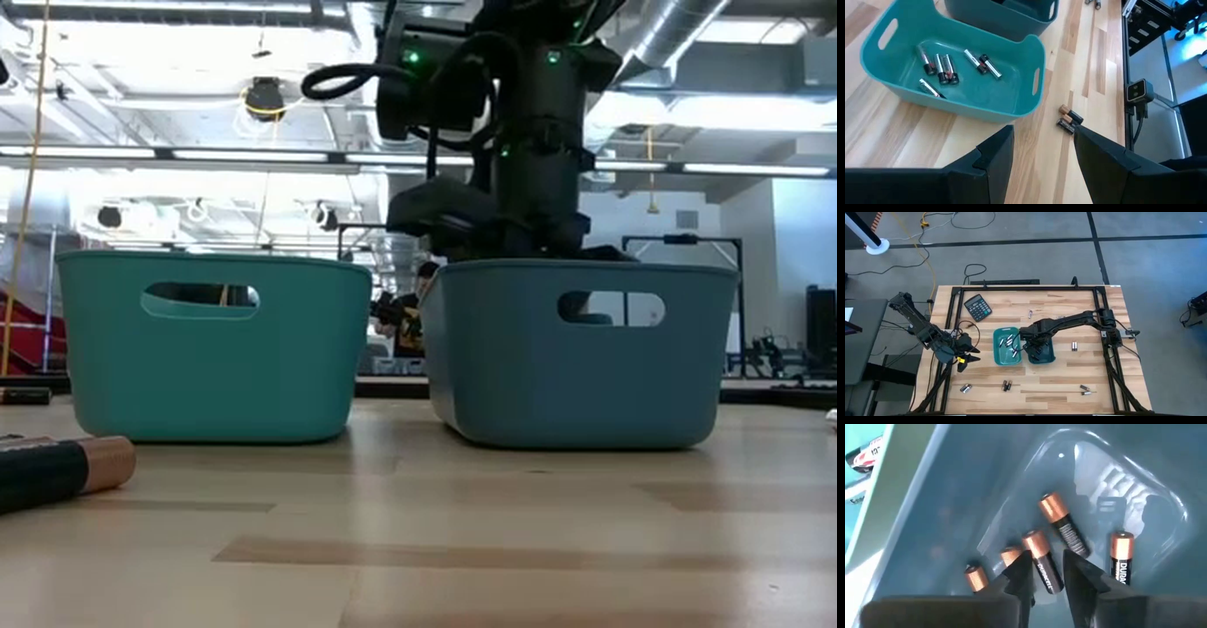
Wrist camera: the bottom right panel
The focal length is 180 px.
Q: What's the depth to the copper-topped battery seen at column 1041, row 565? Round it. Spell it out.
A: Twelve centimetres
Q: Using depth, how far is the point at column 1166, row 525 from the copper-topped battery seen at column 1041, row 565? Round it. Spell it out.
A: Nine centimetres
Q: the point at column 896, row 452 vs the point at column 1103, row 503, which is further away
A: The point at column 1103, row 503
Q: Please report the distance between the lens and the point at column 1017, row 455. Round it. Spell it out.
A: Twelve centimetres
